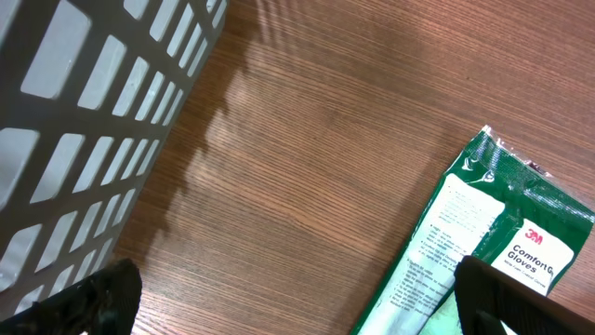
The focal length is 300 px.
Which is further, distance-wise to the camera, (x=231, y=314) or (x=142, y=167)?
(x=231, y=314)

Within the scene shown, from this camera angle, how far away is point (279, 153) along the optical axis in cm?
25.1

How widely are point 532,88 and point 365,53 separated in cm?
14.8

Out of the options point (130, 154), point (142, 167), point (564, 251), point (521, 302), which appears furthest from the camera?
point (564, 251)

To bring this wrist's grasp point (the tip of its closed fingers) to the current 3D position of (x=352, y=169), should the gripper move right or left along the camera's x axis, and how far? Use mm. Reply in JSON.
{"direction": "right", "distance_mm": 46}

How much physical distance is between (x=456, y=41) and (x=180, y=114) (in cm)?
24.0

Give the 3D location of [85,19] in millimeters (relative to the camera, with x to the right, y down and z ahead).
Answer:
(-69, -48, 97)

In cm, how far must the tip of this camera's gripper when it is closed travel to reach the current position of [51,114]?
9.9

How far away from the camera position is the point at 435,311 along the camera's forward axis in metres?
0.247

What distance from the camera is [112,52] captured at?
11.9 cm

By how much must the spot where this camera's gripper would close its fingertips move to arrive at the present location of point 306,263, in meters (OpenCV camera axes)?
(0.007, 0.047, 0.159)

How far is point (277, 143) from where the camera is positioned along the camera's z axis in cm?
25.1

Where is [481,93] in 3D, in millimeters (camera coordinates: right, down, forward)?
(155, -64, 256)

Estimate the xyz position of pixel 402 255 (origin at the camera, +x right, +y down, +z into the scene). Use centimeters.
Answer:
(8.5, 7.2, 24.8)

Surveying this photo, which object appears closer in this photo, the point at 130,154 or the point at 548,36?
the point at 130,154

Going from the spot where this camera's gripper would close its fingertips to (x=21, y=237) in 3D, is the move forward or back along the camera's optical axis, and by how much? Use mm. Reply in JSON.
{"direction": "forward", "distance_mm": 24}

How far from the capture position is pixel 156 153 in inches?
9.45

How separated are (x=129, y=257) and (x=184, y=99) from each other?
0.139 m

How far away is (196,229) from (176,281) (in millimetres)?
47

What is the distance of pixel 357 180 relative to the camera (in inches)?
10.00

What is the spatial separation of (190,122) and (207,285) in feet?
0.447

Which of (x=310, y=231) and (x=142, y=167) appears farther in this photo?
(x=310, y=231)

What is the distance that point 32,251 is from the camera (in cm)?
13.1

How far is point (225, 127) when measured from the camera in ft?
0.819

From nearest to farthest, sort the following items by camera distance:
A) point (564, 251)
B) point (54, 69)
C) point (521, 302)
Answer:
1. point (521, 302)
2. point (54, 69)
3. point (564, 251)

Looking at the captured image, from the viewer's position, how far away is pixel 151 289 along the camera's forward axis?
0.250 m

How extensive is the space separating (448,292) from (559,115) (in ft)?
0.591
